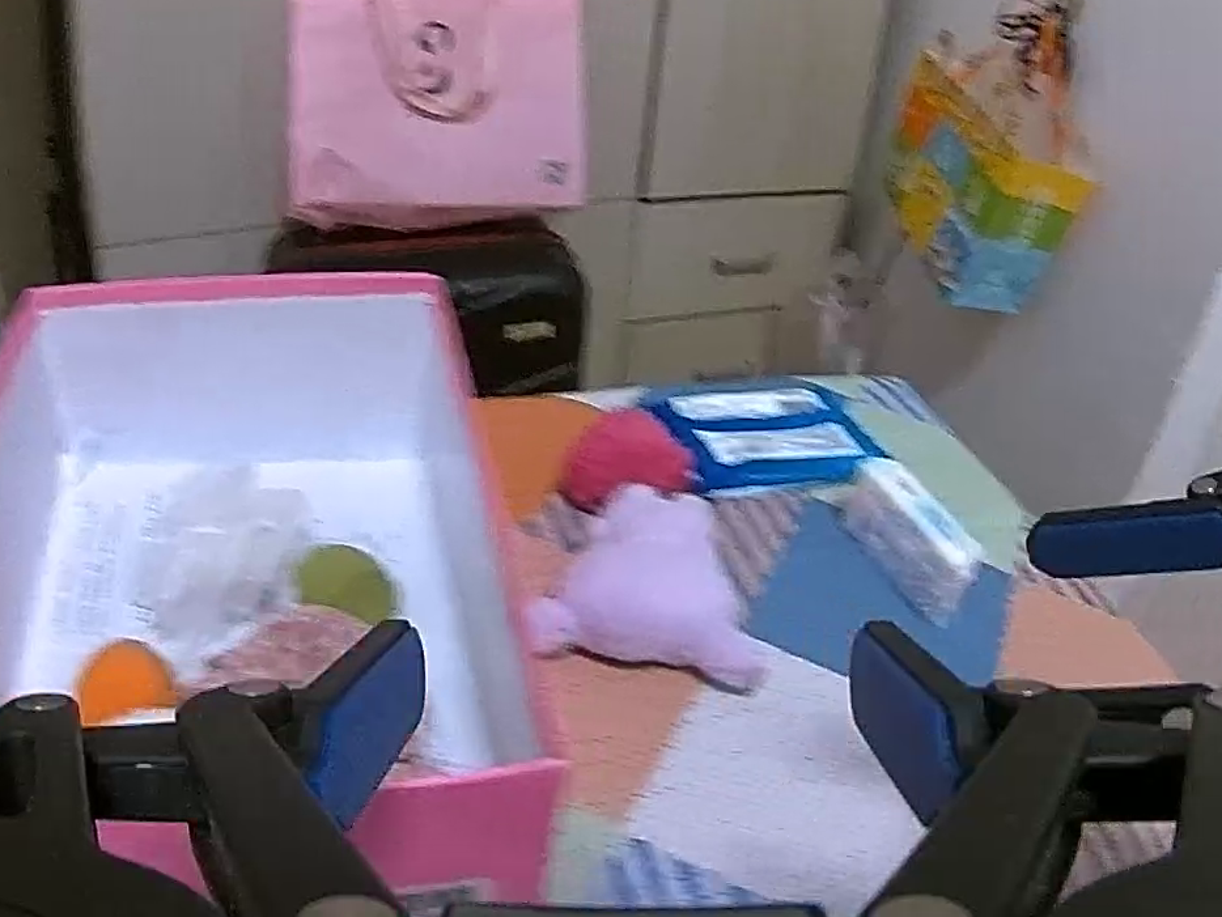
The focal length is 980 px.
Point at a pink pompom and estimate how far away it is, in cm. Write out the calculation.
Position in the image: (627, 445)
Edge pixels: (561, 472), (680, 445)
Span in pixels = sqrt((680 - 561)^2 + (472 - 445)^2) = 122 px
Physical span ≈ 6.2 cm
Depth = focal length * physical span / span in pixels = 980 * 6.2 / 122 = 49.8 cm
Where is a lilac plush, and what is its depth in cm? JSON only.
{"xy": [649, 593], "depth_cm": 41.1}
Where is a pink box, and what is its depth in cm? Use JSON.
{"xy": [336, 386], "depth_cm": 47.8}
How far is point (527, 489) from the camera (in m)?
0.51
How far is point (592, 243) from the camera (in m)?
1.30
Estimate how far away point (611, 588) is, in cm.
41.2
